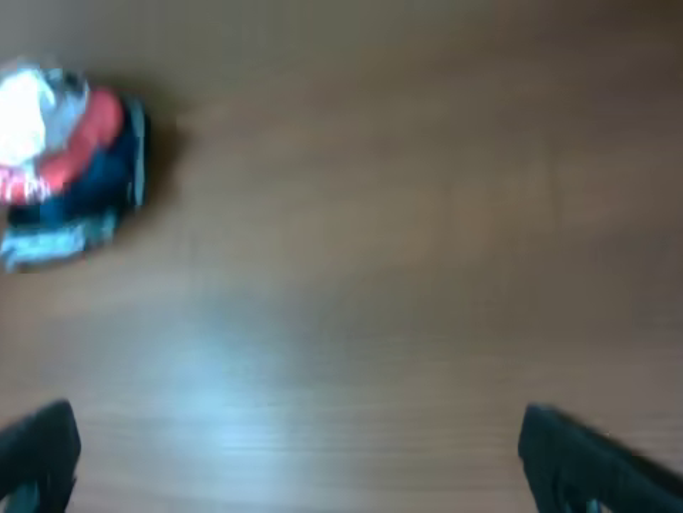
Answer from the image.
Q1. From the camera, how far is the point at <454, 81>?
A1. ~606 millimeters

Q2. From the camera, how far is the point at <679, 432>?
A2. ~352 millimeters

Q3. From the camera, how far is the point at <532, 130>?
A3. ~526 millimeters

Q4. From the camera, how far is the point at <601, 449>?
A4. ~75 millimeters

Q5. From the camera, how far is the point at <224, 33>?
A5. ~675 millimeters

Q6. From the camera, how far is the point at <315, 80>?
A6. ~711 millimeters

